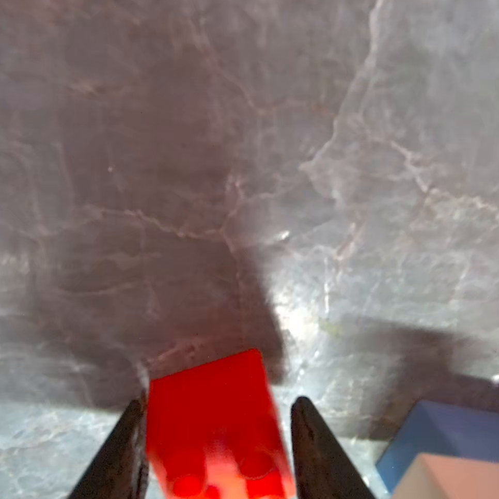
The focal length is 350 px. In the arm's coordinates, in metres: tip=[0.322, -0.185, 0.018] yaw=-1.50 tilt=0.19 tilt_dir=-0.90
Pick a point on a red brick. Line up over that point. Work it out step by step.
Red brick: at (215, 426)
Where the gripper would land: (220, 417)
Offset right in the picture ~ -0.002 m
Offset up in the picture ~ 0.007 m (measured parallel to the ground, though from here the point appears below the landing spot)
Picture right, in the arm's axes = (cos(yaw), sin(yaw)) = (cos(-1.50), sin(-1.50)) = (0.071, -0.997)
Picture up, in the arm's axes = (-sin(yaw), cos(yaw)) = (0.997, 0.071)
Move = offset right * picture right + offset up * picture up = -0.002 * (0.071, -0.997) + 0.007 * (0.997, 0.071) = (0.007, 0.002) m
Target = tip + move = (0.322, -0.185) + (0.007, 0.002) = (0.329, -0.183) m
Distance to move = sqrt(0.007**2 + 0.002**2) = 0.007 m
Lined up to begin with (within 0.02 m)? 0.007 < 0.02, so yes
